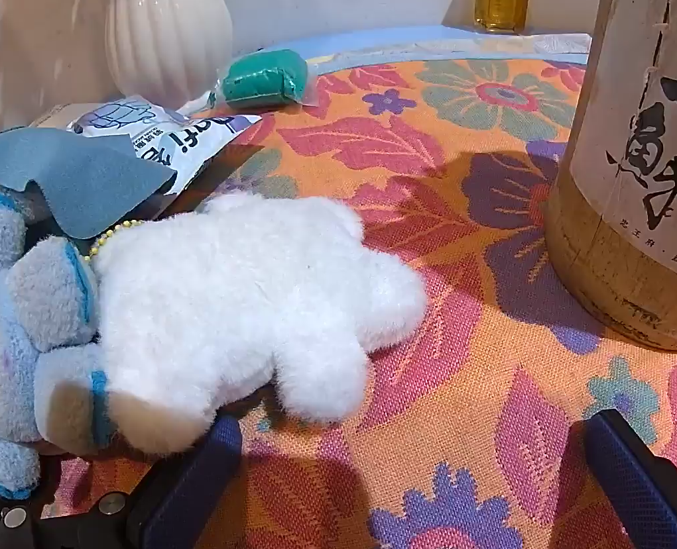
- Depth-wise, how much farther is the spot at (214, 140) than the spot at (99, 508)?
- about 4.2 inches
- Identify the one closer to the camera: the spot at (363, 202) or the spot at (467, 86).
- the spot at (363, 202)
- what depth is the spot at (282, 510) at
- about 3.8 inches
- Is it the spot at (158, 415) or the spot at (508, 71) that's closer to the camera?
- the spot at (158, 415)
